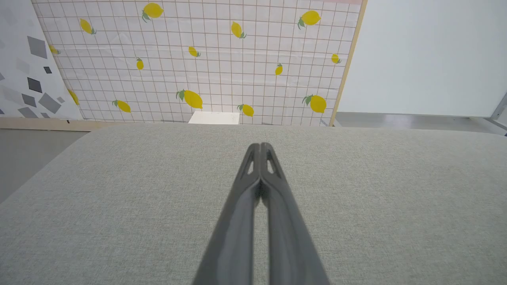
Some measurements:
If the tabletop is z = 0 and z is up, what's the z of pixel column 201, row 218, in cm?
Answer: about 0.0cm
